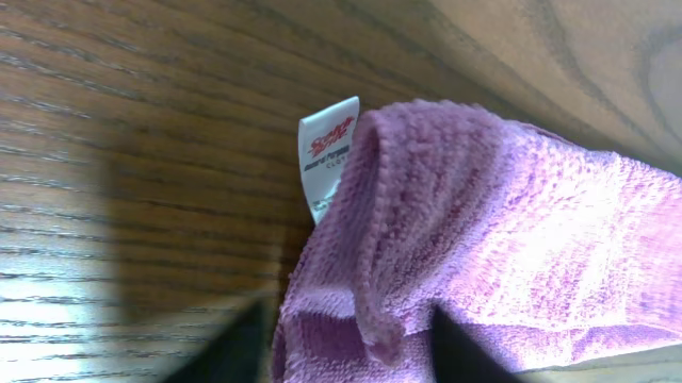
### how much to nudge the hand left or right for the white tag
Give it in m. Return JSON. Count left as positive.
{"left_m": 0.004}

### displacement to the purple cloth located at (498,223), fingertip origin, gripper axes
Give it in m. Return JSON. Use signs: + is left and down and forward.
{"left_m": -0.056, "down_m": -0.007, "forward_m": 0.036}

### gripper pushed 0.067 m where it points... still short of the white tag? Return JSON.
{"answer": false}

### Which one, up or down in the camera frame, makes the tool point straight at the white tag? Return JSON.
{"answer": "up"}

